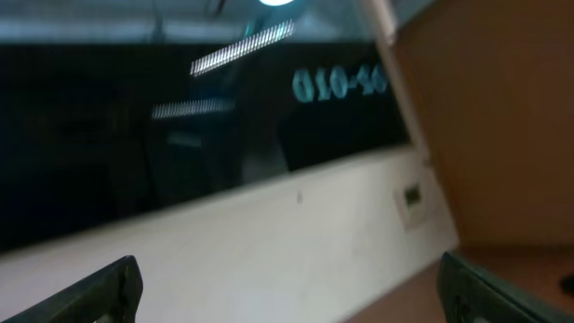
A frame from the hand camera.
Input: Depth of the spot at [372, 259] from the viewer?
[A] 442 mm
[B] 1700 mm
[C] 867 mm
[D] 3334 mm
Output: C
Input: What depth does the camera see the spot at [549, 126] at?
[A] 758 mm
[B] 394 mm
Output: A
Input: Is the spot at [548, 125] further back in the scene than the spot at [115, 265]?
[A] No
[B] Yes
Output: B
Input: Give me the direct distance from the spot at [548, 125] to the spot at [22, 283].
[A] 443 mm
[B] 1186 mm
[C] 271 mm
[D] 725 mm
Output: B
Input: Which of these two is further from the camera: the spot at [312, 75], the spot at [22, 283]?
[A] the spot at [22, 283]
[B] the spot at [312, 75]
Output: B
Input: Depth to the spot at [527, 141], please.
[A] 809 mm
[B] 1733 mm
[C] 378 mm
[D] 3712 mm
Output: A
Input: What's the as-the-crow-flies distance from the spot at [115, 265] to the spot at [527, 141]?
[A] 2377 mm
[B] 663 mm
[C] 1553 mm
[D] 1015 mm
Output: D
